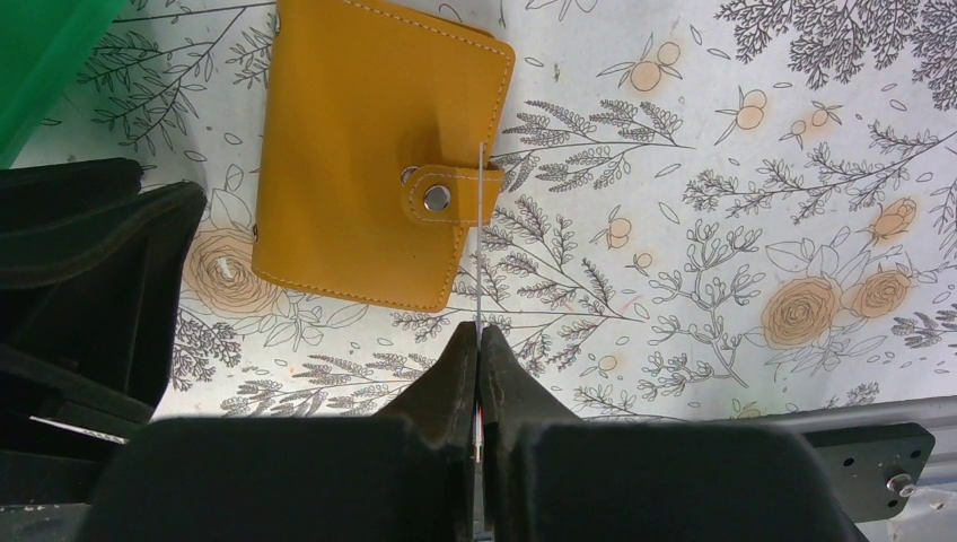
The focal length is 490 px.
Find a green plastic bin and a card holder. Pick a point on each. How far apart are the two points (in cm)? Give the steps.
Green plastic bin: at (51, 28), depth ≈ 12.8 cm
Card holder: at (389, 78), depth ≈ 15.8 cm
Difference in the image plane ≈ 8.4 cm
Depth difference = 15.8 − 12.8 = 3.0 cm
Total distance = √(difference in the image plane² + depth difference²) = √(8.4² + 3.0²) = 8.9 cm
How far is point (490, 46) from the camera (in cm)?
16.1
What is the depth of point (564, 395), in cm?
24.4
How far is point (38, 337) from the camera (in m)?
0.11
